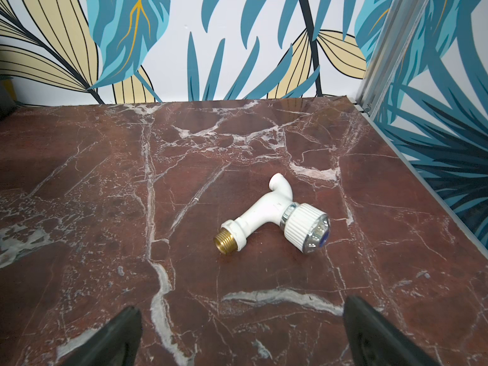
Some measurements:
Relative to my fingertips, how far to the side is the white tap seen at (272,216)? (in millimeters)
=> Looks like 28 mm to the right.
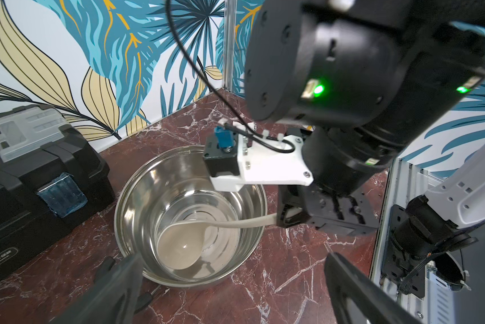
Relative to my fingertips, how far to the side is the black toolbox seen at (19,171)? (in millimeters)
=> Looks like 321 mm to the left.
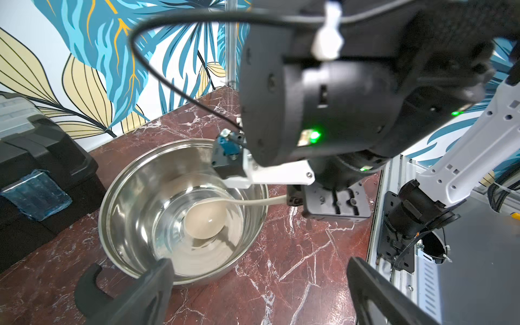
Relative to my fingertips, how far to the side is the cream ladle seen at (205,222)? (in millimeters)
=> Looks like 110 mm to the left.
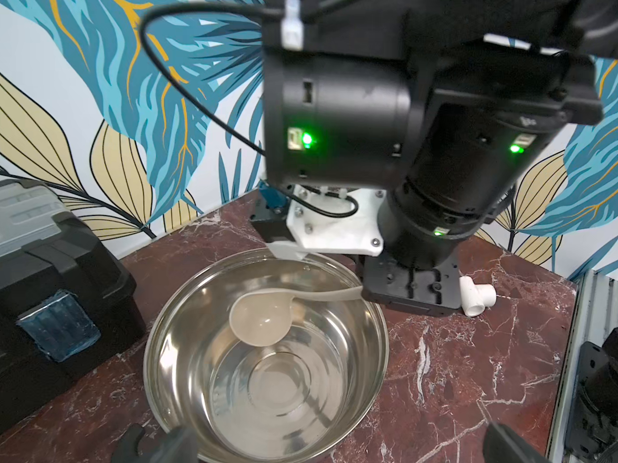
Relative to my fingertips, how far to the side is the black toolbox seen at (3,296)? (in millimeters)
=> Looks like 319 mm to the left.
